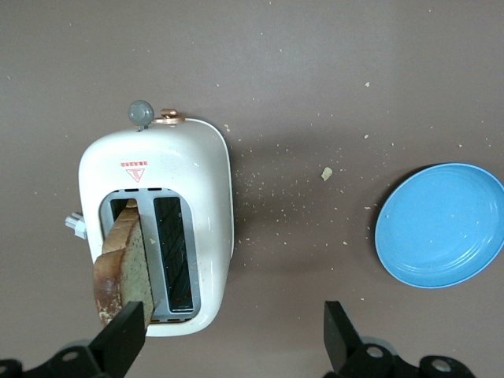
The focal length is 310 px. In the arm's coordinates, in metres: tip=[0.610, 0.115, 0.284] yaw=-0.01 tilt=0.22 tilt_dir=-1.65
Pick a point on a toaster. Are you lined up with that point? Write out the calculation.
Toaster: pixel (167, 163)
Spot straight below the gripper: (249, 173)
Offset right in the image ≈ -0.069 m
Offset up in the image ≈ 0.052 m
Image right, in the arm's axes = (cos(yaw), sin(yaw)) = (cos(-0.01), sin(-0.01)) = (1.000, -0.010)
Image up, in the arm's axes = (-sin(yaw), cos(yaw)) = (0.010, 1.000)
Move = offset right × image right + offset up × image up = -0.069 × (1.000, -0.010) + 0.052 × (0.010, 1.000) = (-0.068, 0.053) m
Target = tip + move = (0.610, 0.115) + (-0.068, 0.053) = (0.542, 0.168) m
Distance to move = √((-0.068)² + 0.053²) = 0.086 m
Lined up (within 0.02 m)? 0.086 ≥ 0.02, so no
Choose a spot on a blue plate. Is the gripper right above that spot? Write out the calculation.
Blue plate: pixel (439, 231)
Spot straight below the gripper: (249, 173)
Offset right in the image ≈ 0.289 m
Offset up in the image ≈ -0.097 m
Image right, in the arm's axes = (cos(yaw), sin(yaw)) = (cos(-0.01), sin(-0.01)) = (1.000, -0.010)
Image up, in the arm's axes = (-sin(yaw), cos(yaw)) = (0.010, 1.000)
Move = offset right × image right + offset up × image up = 0.289 × (1.000, -0.010) + (-0.097) × (0.010, 1.000) = (0.288, -0.100) m
Target = tip + move = (0.610, 0.115) + (0.288, -0.100) = (0.898, 0.015) m
Distance to move = √(0.288² + (-0.100)²) = 0.305 m
Lined up (within 0.02 m)? 0.305 ≥ 0.02, so no
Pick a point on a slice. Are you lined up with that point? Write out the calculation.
Slice: pixel (121, 281)
Spot straight below the gripper: (249, 173)
Offset right in the image ≈ -0.096 m
Offset up in the image ≈ -0.028 m
Image right, in the arm's axes = (cos(yaw), sin(yaw)) = (cos(-0.01), sin(-0.01)) = (1.000, -0.010)
Image up, in the arm's axes = (-sin(yaw), cos(yaw)) = (0.010, 1.000)
Move = offset right × image right + offset up × image up = -0.096 × (1.000, -0.010) + (-0.028) × (0.010, 1.000) = (-0.096, -0.027) m
Target = tip + move = (0.610, 0.115) + (-0.096, -0.027) = (0.514, 0.088) m
Distance to move = √((-0.096)² + (-0.027)²) = 0.100 m
Lined up (within 0.02 m)? 0.100 ≥ 0.02, so no
